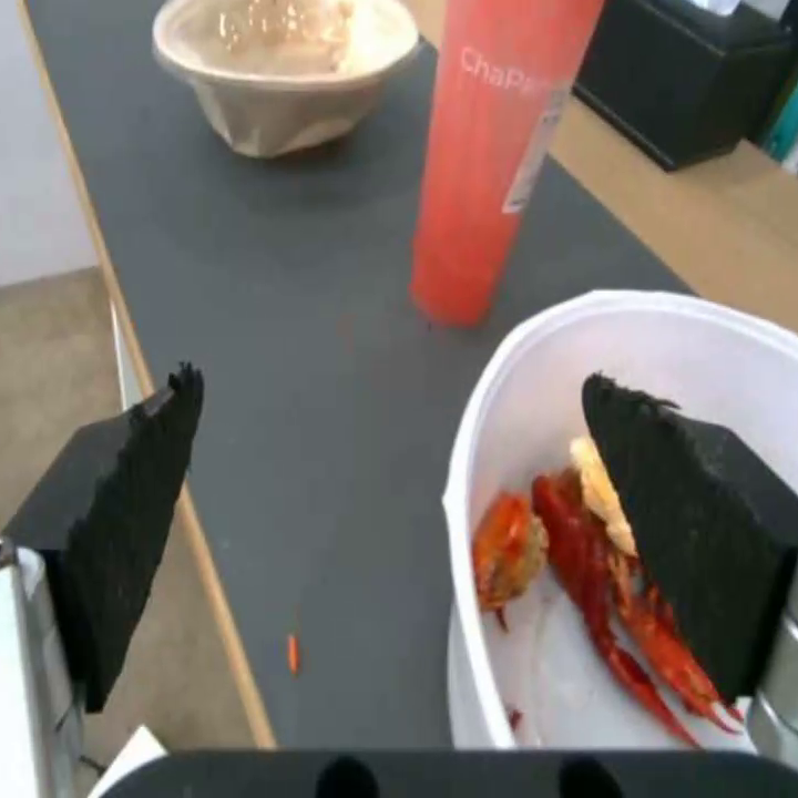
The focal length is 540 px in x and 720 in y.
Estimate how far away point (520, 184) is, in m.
0.304
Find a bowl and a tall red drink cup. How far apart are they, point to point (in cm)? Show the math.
Bowl: at (739, 372), depth ~ 25.1 cm
Tall red drink cup: at (510, 57), depth ~ 25.6 cm
Difference in the image plane ~ 15.6 cm
Depth difference = 25.6 - 25.1 = 0.5 cm
Total distance = sqrt(difference in the image plane**2 + depth difference**2) = sqrt(15.6**2 + 0.5**2) = 15.6 cm
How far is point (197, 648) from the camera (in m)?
1.026
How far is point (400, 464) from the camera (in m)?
0.314
